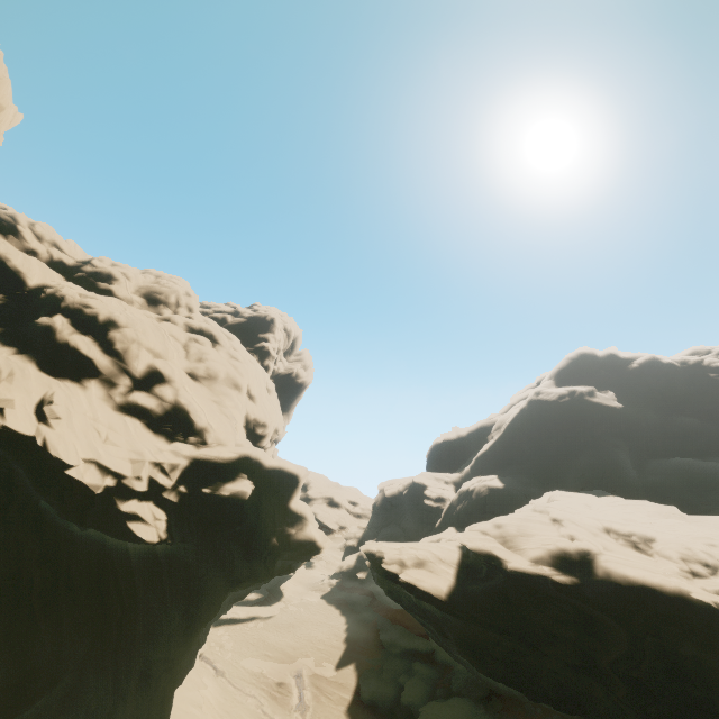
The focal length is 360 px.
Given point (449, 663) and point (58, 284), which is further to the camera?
point (449, 663)

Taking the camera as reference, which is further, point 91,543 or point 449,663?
point 449,663

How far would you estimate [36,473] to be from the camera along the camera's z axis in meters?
16.6

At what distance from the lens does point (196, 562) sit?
782 inches

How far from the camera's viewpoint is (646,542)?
26094 mm

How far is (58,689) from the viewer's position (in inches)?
608

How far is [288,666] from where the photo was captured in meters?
39.6

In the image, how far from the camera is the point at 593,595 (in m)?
22.8

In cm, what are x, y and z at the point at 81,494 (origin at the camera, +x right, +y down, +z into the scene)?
(-1345, 655, 1739)

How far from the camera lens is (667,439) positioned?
5488cm

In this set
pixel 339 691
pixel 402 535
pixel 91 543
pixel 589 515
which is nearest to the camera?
pixel 91 543

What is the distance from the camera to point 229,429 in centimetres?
2539

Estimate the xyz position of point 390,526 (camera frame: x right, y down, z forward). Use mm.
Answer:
(5704, 30802, 66375)

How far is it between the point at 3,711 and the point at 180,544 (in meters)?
7.99

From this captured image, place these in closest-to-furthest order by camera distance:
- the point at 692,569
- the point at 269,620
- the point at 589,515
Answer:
the point at 692,569, the point at 589,515, the point at 269,620

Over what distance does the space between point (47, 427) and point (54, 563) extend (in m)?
6.51

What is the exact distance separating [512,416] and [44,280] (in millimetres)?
67430

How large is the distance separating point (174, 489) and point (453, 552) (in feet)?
74.4

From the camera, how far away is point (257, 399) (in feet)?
115

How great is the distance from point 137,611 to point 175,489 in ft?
19.1

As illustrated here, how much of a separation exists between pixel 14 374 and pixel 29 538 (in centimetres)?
915

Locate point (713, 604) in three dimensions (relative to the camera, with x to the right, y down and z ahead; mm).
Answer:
(19719, 13656, 20000)

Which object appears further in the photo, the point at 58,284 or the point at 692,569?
the point at 58,284
